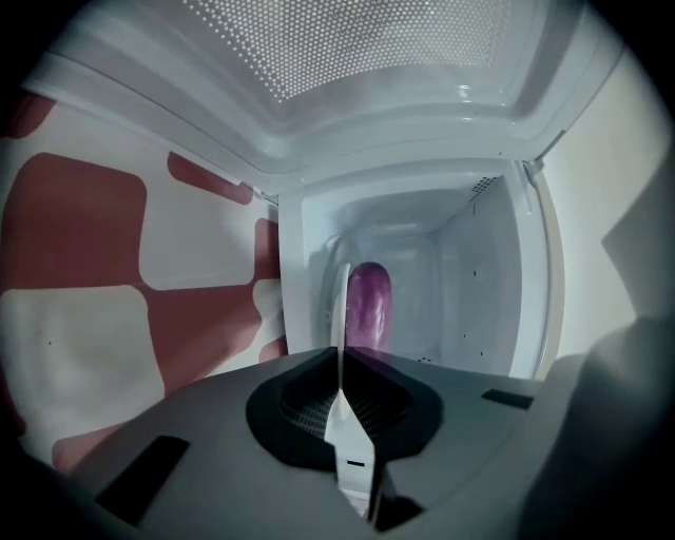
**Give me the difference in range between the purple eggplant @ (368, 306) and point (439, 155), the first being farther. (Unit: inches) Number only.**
1.9

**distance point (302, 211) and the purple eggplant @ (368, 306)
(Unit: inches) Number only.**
4.2

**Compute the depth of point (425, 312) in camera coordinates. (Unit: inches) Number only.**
13.2

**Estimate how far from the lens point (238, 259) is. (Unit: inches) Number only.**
5.1

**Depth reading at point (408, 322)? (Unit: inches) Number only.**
13.7

